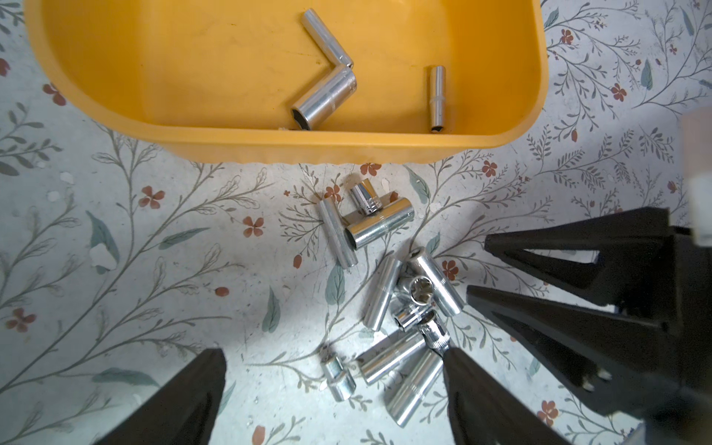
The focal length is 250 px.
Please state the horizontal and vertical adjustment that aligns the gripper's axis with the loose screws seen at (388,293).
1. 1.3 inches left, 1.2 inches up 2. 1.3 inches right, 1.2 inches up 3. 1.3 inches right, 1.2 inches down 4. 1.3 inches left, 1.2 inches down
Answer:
3
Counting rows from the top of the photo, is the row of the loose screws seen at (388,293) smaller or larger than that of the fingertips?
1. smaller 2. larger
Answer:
1
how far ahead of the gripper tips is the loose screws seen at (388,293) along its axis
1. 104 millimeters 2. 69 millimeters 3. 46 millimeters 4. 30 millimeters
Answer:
2
